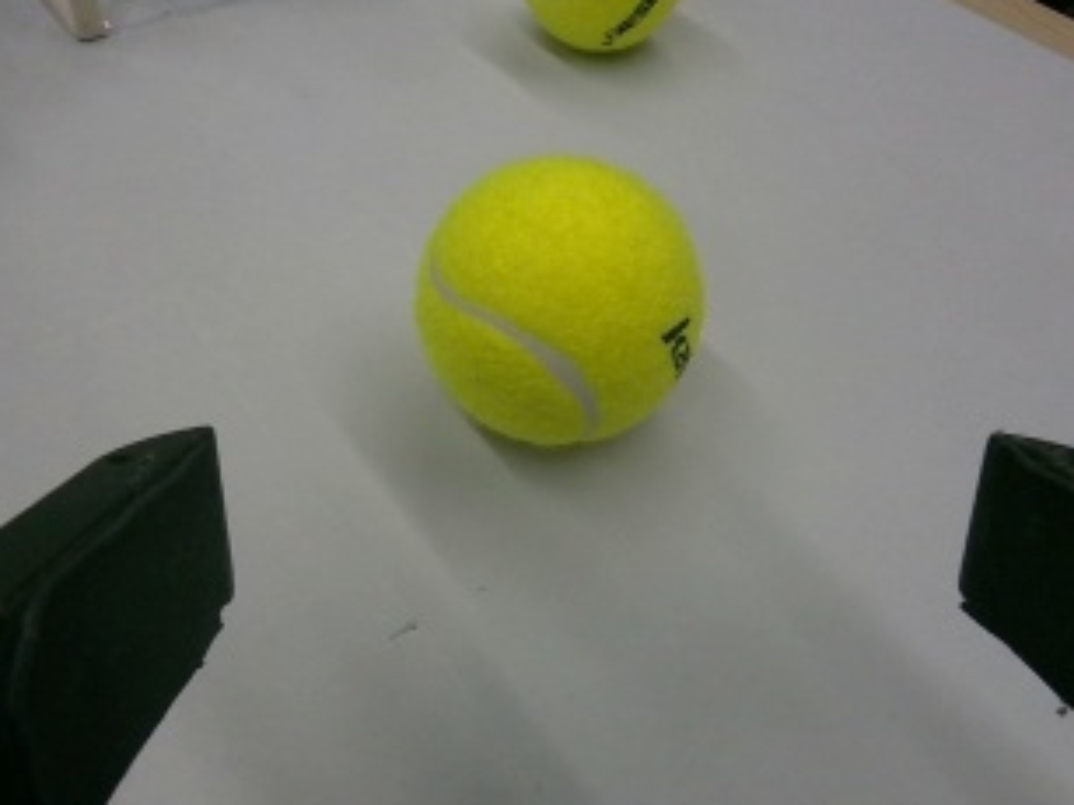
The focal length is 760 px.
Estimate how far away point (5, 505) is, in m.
0.173
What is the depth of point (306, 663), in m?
0.159
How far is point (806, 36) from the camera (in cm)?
33.3
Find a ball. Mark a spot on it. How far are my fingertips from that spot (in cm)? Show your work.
Where the fingertips would meet: pixel (590, 452), depth: about 11.2 cm
Ball: pixel (561, 309), depth: about 14.7 cm
Ahead = object depth - fingertip depth = 14.7 - 11.2 = 3.5 cm
Right of the fingertips: about -0.3 cm
Down from the fingertips: about -2.6 cm
Straight-line distance = sqrt(ahead^2 + right^2 + down^2) = sqrt(3.5^2 + (-0.3)^2 + (-2.6)^2) = 4.4 cm
